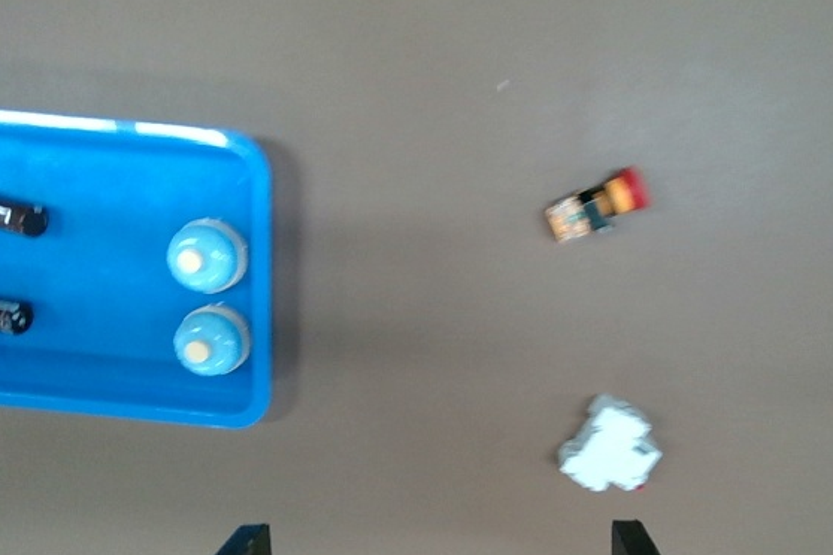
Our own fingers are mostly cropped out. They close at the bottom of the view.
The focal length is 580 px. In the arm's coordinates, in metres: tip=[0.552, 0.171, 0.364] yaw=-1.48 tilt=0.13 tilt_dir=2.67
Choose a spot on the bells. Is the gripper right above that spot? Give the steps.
Bells: pixel (203, 254)
Going straight down, the gripper lands at: (492, 297)
Gap right in the image ~ -0.241 m
Gap up in the image ~ 0.046 m
Image right, in the arm's axes = (cos(yaw), sin(yaw)) = (cos(-1.48), sin(-1.48)) = (0.091, -0.996)
Image up, in the arm's axes = (-sin(yaw), cos(yaw)) = (0.996, 0.091)
Move = gap right * image right + gap up * image up = -0.241 * (0.091, -0.996) + 0.046 * (0.996, 0.091) = (0.024, 0.244) m
New position = tip + move = (0.552, 0.171) + (0.024, 0.244) = (0.576, 0.415) m
Distance to move = sqrt(0.024**2 + 0.244**2) = 0.245 m
Lined up (within 0.02 m)? 0.245 >= 0.02, so no
